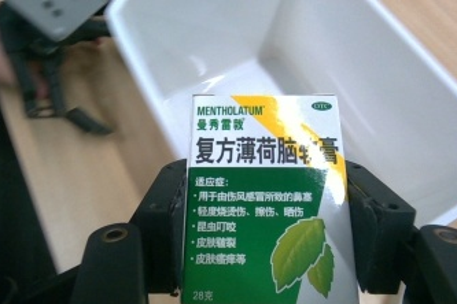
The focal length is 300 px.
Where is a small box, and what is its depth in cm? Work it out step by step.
Position in the image: (269, 251)
Endpoints: (187, 201), (346, 201)
Span in pixels = 346 − 187 = 159 px
Physical span ≈ 4.4 cm
Depth = focal length × physical span / span in pixels = 300 × 4.4 / 159 = 8.3 cm
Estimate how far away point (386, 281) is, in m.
0.074
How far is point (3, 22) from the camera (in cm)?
23.7
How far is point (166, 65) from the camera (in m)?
0.292
